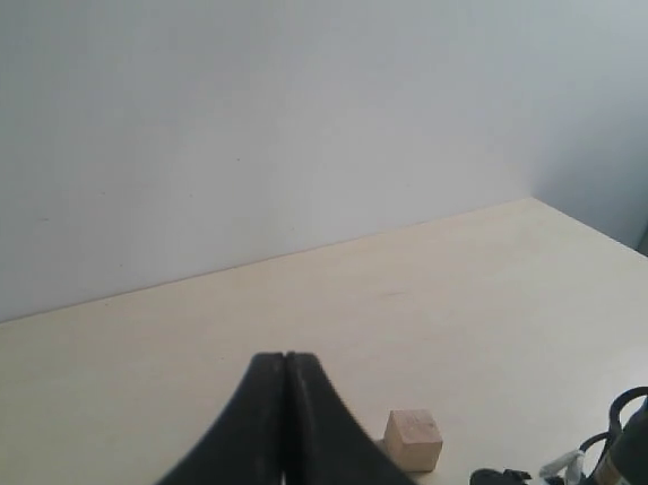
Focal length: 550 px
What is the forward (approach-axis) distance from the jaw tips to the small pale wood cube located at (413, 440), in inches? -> around 12.0 in
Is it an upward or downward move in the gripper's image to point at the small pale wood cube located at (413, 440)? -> down
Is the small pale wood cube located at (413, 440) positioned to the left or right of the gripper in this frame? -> right
